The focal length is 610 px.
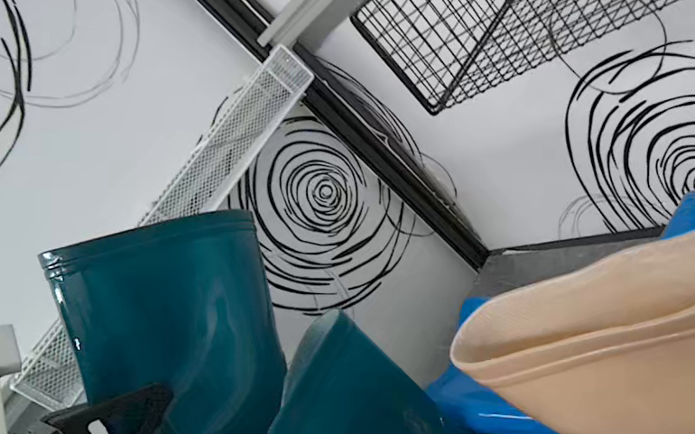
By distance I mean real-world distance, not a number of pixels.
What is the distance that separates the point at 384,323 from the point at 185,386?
46.1cm

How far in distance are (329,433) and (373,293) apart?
0.473m

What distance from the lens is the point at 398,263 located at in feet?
3.067

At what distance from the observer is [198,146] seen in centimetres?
80.5

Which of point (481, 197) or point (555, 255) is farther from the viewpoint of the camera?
point (481, 197)

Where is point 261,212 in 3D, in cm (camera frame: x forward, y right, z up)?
(86.5, -10.4, 0.0)

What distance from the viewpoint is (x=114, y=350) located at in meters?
0.481

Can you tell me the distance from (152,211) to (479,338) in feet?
1.791

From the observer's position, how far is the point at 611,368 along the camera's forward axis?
0.246 m

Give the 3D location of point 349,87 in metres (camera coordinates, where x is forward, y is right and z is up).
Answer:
(0.906, 0.014, 0.165)

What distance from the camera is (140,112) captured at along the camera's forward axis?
32.34 inches

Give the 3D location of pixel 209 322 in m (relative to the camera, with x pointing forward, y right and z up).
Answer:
(0.491, -0.098, -0.077)

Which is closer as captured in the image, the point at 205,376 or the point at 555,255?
the point at 205,376

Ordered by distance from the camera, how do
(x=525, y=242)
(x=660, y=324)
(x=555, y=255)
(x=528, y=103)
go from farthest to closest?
(x=525, y=242), (x=555, y=255), (x=528, y=103), (x=660, y=324)

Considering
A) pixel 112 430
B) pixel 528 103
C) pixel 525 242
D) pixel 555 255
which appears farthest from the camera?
pixel 525 242

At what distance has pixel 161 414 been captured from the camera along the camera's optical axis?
483 millimetres

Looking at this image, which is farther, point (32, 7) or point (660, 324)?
point (32, 7)

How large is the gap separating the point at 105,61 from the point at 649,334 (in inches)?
28.90

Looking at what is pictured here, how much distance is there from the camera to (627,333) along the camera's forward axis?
0.225 metres

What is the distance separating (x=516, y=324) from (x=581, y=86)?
0.417 m

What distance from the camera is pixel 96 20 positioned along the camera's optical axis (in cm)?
81.6

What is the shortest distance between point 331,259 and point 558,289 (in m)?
0.630

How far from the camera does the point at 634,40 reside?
54.4 centimetres
